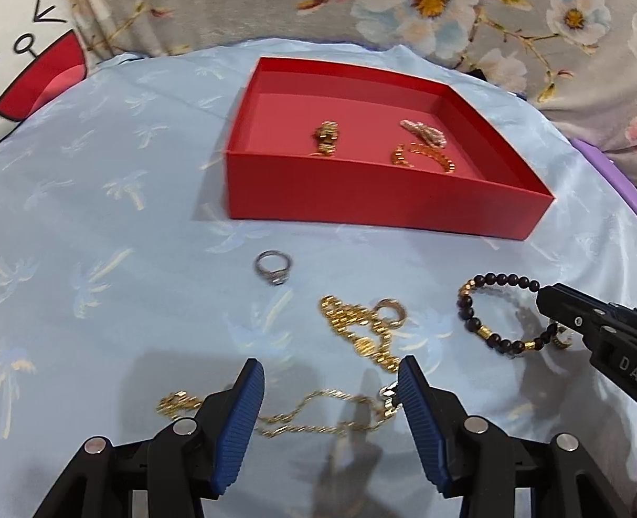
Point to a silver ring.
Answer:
(274,266)

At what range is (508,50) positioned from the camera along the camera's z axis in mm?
455

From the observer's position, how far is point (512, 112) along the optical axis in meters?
0.430

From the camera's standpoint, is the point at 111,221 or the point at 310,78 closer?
the point at 111,221

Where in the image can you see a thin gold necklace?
(308, 411)

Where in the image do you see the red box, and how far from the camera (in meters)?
[381,200], 0.199 meters

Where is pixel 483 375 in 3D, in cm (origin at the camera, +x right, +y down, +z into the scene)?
(8.9, 6.2, 14.9)

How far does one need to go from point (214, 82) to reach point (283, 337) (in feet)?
1.144

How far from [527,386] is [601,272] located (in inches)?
7.63

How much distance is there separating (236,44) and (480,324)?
22.33 inches

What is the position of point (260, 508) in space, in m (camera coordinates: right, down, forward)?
(-0.024, 0.097, 0.097)

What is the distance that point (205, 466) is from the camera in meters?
0.062

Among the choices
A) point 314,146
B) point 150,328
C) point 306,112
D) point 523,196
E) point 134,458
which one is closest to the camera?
point 134,458

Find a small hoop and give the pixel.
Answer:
(402, 316)

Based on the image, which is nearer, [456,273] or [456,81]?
[456,273]

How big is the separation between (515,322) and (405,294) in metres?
0.078

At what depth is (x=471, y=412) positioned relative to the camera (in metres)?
0.134

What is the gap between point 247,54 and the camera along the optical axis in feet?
1.351

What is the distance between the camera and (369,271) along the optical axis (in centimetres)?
18.8

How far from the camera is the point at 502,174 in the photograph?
0.265 m

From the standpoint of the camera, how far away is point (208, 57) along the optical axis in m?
0.406
